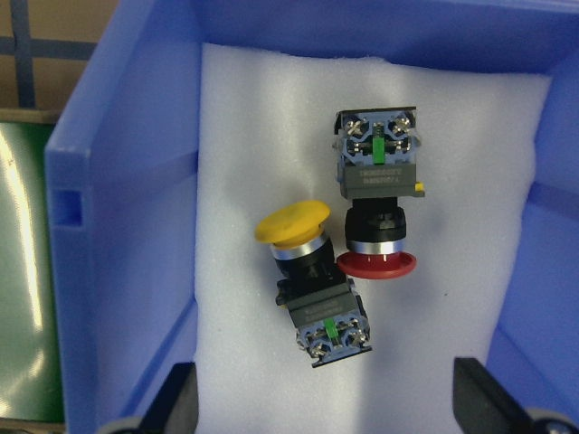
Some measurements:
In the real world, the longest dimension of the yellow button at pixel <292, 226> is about 3.7 centimetres.
